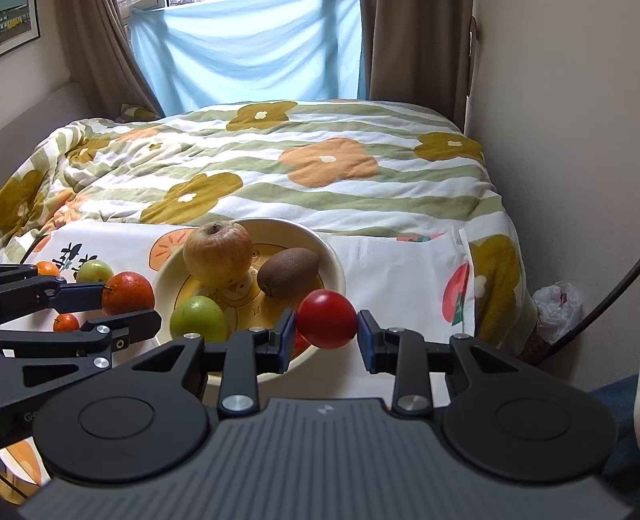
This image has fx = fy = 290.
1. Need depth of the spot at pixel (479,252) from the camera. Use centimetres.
Approximately 54.3 centimetres
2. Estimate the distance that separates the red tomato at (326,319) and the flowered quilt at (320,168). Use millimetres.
Approximately 712 millimetres
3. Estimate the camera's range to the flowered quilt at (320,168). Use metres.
Approximately 0.801 metres
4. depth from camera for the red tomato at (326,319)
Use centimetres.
Approximately 13.2 centimetres
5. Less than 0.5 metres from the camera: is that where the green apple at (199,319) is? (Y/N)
Y
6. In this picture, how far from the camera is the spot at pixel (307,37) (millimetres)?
Approximately 1221 millimetres
